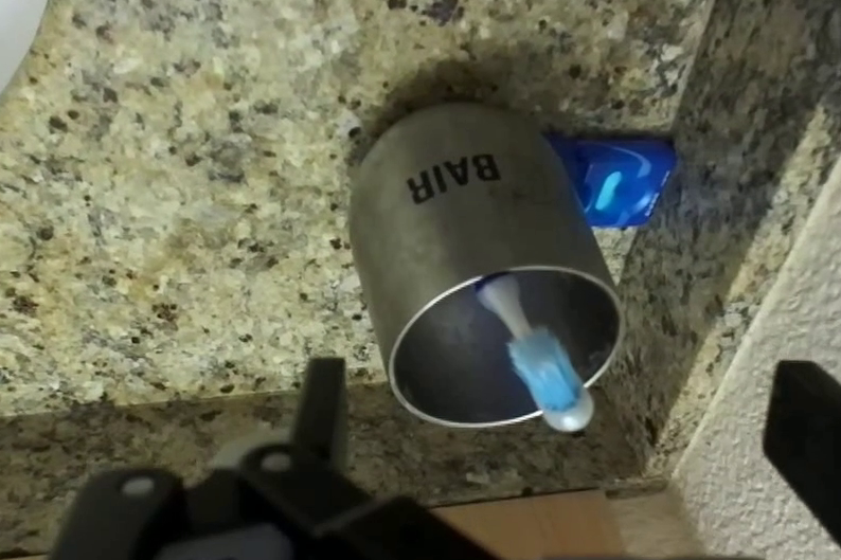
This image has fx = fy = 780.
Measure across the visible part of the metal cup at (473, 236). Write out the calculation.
True size ≈ 11.7 cm
Edges: (435, 106), (527, 419)
Apparent size = √((527 − 435)² + (419 − 106)²) = 326 px
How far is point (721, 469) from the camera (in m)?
0.35
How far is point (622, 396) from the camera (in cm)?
40.0
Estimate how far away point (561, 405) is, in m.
0.15
